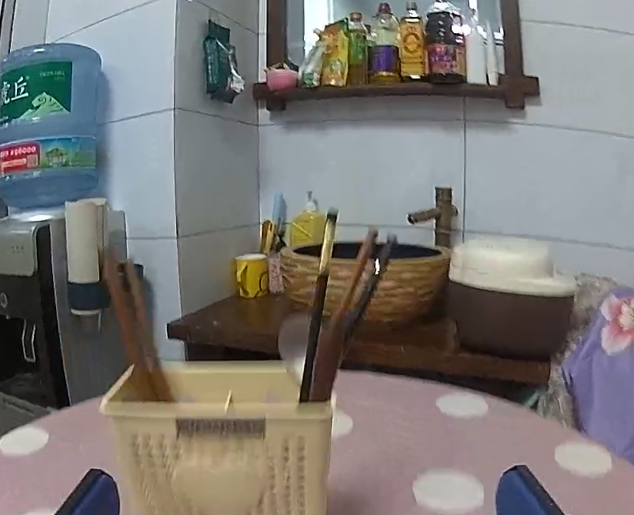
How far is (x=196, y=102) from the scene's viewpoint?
3.587 feet

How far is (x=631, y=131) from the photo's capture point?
1.025 metres

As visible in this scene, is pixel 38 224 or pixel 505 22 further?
pixel 505 22

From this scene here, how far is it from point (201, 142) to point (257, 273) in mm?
376

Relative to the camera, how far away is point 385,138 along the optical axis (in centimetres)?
126.5

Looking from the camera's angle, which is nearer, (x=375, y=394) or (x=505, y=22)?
(x=375, y=394)

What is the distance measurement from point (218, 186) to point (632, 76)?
1.155 m

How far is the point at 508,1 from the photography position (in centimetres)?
106.2

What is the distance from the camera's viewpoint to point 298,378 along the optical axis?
12.19 inches

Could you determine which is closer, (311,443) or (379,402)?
(311,443)

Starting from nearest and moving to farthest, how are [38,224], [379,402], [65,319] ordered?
[379,402] < [38,224] < [65,319]

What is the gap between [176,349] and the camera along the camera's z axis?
1092mm

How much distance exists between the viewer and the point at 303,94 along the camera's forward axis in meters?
1.250

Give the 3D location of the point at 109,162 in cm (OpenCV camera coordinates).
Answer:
(-51.3, -25.3, 109.6)

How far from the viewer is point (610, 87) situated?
3.376 ft

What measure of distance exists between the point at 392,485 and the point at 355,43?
43.36 inches

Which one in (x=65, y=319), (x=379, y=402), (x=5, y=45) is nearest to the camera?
(x=379, y=402)

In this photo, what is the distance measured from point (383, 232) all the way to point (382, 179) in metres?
0.145

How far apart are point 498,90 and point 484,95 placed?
0.173 feet

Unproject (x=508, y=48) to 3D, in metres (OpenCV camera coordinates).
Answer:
(0.491, -0.564, 1.082)

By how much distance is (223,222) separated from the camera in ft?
4.035

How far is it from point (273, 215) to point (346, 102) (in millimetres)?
392

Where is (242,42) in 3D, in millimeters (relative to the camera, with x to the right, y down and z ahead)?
(-208, -632, 1269)
